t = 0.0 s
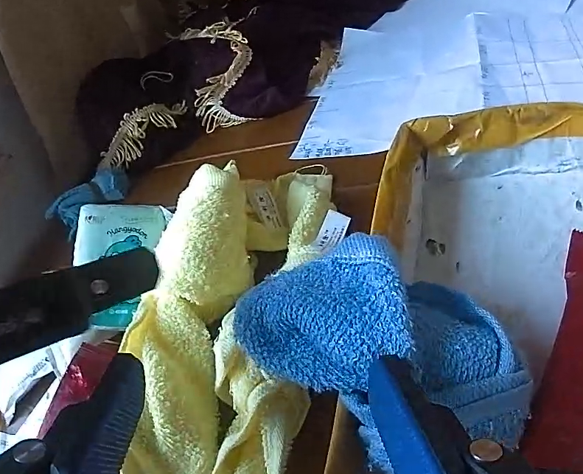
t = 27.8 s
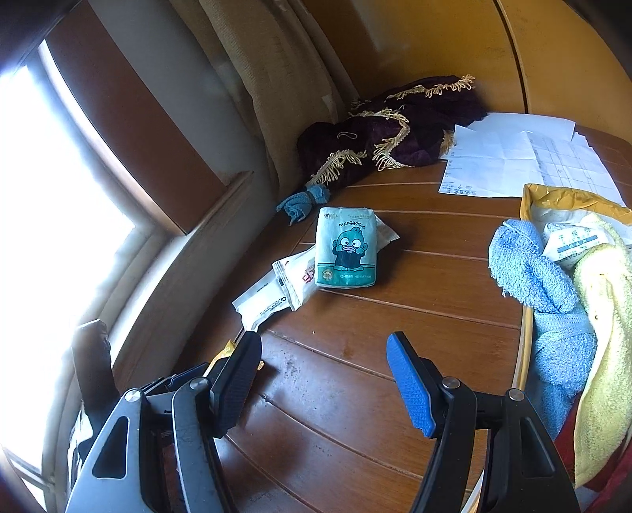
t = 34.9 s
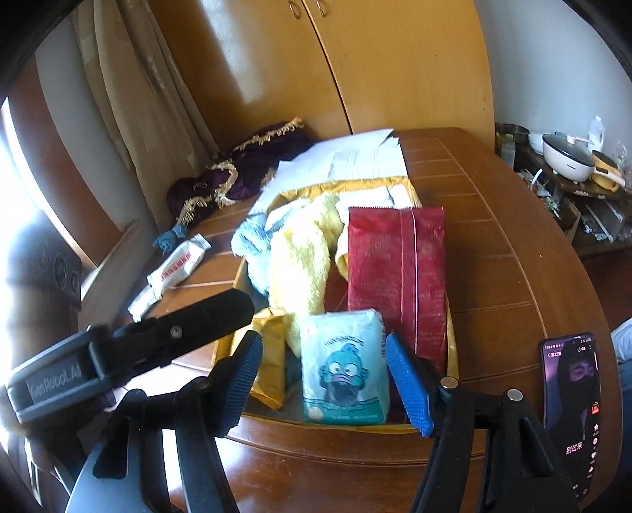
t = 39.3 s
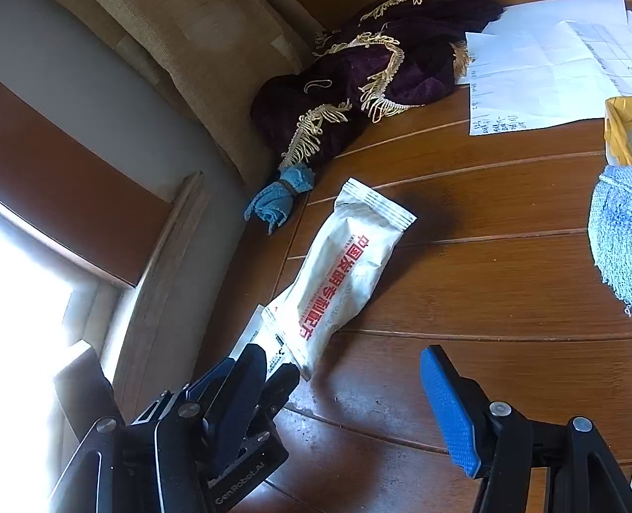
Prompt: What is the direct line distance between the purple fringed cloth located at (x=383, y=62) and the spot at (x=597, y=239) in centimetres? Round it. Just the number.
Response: 28

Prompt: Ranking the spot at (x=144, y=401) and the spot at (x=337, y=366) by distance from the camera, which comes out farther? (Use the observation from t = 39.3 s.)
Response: spot at (x=144, y=401)

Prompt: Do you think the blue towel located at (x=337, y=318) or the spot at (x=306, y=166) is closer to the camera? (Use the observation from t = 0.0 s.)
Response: blue towel located at (x=337, y=318)

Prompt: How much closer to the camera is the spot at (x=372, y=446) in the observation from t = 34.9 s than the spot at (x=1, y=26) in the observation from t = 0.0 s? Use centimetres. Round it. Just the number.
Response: 17

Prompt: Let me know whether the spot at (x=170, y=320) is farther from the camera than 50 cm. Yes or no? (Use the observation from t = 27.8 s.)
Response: No.

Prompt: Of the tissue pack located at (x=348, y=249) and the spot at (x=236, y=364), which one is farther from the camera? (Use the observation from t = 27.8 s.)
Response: tissue pack located at (x=348, y=249)

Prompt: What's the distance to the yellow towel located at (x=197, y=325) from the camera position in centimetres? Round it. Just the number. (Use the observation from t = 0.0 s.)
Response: 22

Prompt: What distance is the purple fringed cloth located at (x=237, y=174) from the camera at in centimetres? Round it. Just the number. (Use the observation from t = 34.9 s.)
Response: 49

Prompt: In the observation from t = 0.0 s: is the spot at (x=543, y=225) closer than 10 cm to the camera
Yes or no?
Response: No.

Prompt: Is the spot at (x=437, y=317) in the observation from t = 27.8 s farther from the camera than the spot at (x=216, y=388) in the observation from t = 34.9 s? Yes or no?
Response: Yes.

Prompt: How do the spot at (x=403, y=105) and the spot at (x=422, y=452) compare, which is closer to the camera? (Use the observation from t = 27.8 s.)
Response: spot at (x=422, y=452)

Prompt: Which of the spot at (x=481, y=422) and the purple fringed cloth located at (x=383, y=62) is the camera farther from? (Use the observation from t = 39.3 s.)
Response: purple fringed cloth located at (x=383, y=62)

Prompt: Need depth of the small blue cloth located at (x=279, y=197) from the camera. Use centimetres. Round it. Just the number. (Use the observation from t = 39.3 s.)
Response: 31

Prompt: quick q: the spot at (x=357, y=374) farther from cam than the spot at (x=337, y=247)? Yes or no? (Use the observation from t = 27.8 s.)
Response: No.

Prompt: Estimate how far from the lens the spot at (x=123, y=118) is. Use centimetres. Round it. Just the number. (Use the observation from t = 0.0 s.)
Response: 40

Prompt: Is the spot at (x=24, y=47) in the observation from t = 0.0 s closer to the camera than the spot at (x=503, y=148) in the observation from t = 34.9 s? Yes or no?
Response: Yes.

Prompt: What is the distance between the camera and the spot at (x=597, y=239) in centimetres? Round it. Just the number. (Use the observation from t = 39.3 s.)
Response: 8

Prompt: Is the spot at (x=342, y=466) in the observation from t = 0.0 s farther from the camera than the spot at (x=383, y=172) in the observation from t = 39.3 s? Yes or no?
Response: No.

